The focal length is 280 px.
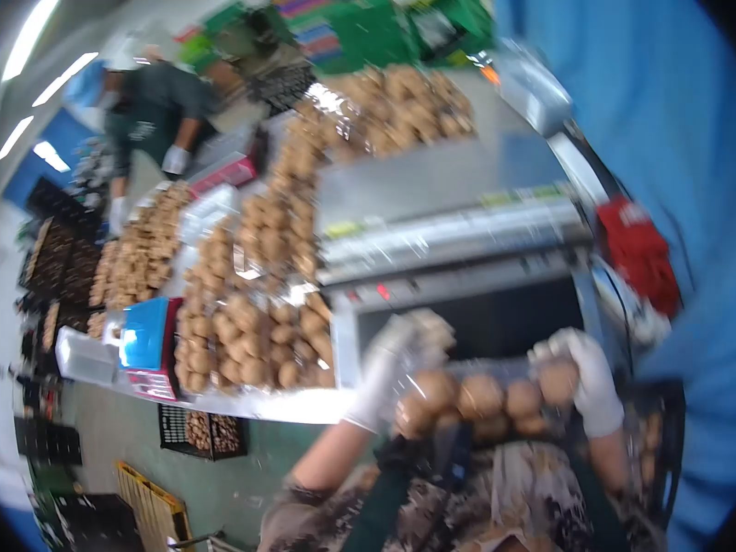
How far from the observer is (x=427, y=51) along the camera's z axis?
1009mm

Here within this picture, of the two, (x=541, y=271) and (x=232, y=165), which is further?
(x=232, y=165)

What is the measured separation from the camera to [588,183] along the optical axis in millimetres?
502

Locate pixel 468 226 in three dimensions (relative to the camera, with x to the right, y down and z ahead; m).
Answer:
(0.160, -0.079, 0.428)

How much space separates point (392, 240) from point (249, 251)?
345mm

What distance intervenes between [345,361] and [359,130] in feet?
2.034

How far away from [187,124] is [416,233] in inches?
41.32

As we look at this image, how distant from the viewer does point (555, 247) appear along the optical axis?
382mm

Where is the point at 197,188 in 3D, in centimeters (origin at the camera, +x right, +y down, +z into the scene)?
(-64.7, -33.4, 89.2)

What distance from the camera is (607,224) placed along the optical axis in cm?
45.5

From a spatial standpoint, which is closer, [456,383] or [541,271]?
[456,383]

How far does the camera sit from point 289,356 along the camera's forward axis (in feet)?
1.756

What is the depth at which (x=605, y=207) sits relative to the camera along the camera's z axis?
1.539ft

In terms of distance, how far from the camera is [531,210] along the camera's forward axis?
1.327 ft

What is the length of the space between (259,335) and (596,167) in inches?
34.68

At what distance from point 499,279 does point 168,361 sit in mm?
814

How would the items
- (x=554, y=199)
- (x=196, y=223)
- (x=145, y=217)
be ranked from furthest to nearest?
(x=145, y=217)
(x=196, y=223)
(x=554, y=199)

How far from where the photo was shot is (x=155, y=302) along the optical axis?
25.99 inches

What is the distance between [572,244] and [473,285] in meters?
0.195

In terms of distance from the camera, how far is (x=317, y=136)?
25.04 inches

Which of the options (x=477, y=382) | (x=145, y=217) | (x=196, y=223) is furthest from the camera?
(x=145, y=217)

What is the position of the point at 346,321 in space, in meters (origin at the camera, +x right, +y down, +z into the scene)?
(-0.037, 0.079, 0.481)

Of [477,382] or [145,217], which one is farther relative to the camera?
[145,217]
